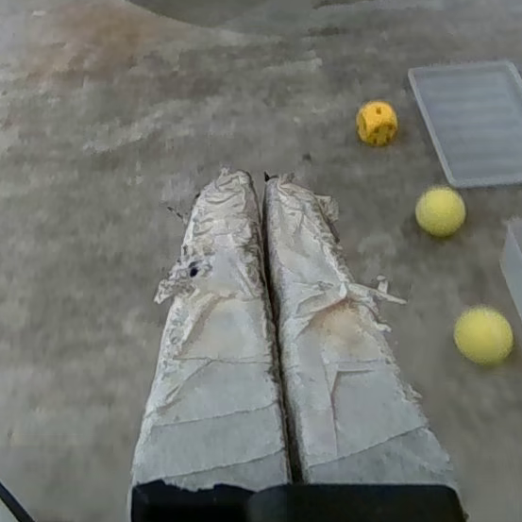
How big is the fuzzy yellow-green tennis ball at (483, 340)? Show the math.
True span: about 6.9 cm
Edges: (483, 307), (483, 364)
Span in pixels = 364 - 307 = 57 px
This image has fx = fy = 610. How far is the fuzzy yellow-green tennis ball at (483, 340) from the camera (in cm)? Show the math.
Distance = focal length * true span / span in pixels = 610 * 6.9 / 57 = 73.8 cm
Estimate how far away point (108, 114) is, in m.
1.078
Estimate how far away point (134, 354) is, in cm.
80.0
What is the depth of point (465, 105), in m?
1.021
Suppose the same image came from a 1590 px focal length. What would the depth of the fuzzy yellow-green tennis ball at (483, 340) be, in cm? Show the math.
Distance = focal length * true span / span in pixels = 1590 * 6.9 / 57 = 192.5 cm
